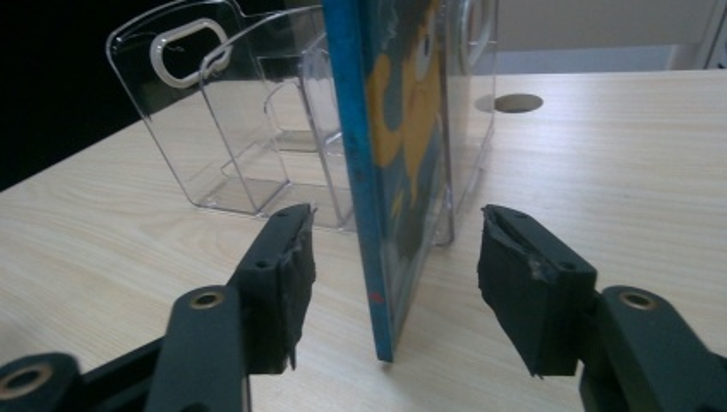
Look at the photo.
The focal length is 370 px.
Question: What is the depth value of the surface at [134, 309]?
1) 24.7 cm
2) 13.1 cm
3) 7.0 cm
4) 46.5 cm
Answer: 1) 24.7 cm

Question: How far away does the surface at [702, 19] sit from the point where this was shot?
1) 42.1 cm
2) 112.4 cm
3) 68.8 cm
Answer: 2) 112.4 cm

Question: If you stretched a string from the surface at [702, 19] straight to the surface at [43, 26], how long would it be?
1) 184.4 cm
2) 285.6 cm
3) 119.0 cm
Answer: 1) 184.4 cm

Question: Not the pixel distance, the real one: how far is the surface at [134, 309] from the surface at [263, 112]?
1) 8.2 cm
2) 36.8 cm
3) 17.4 cm
4) 77.8 cm
Answer: 3) 17.4 cm

Question: How far away does the surface at [237, 218] sit from the point where this was shot?
1) 30.8 cm
2) 19.4 cm
Answer: 1) 30.8 cm

Question: Distance, the surface at [237, 218] to the surface at [240, 69]?
1) 40.3 cm
2) 11.8 cm
3) 21.8 cm
Answer: 2) 11.8 cm

Question: Is the surface at [240, 69] nearer the camera than the surface at [78, 48], or is it the reverse?
1) the surface at [240, 69]
2) the surface at [78, 48]
Answer: 1) the surface at [240, 69]

Question: Out of the surface at [43, 26] and the surface at [263, 112], which one is the farther away?
1) the surface at [43, 26]
2) the surface at [263, 112]
Answer: 1) the surface at [43, 26]

